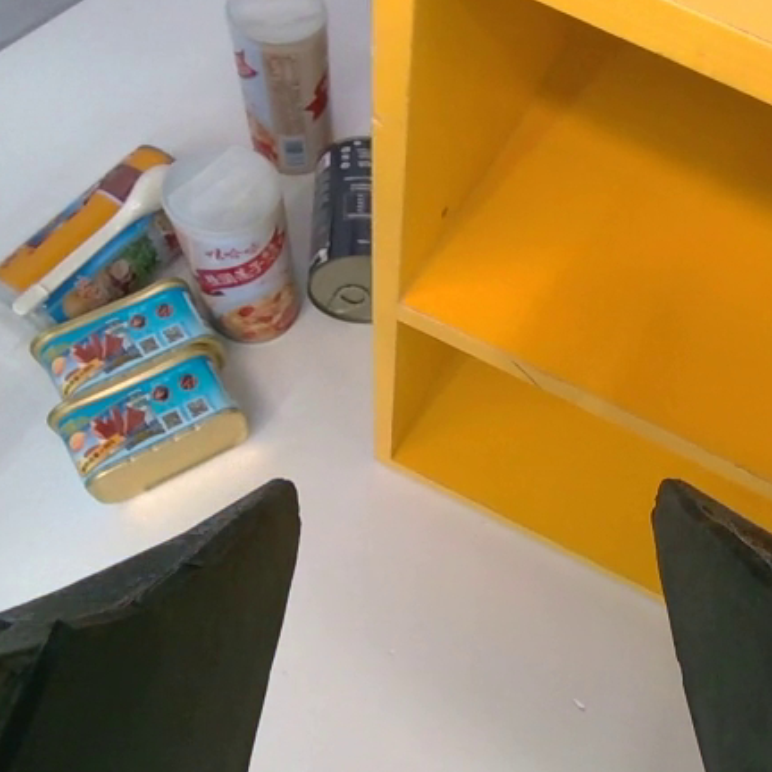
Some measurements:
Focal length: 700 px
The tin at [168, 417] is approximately 62 millimetres in width.
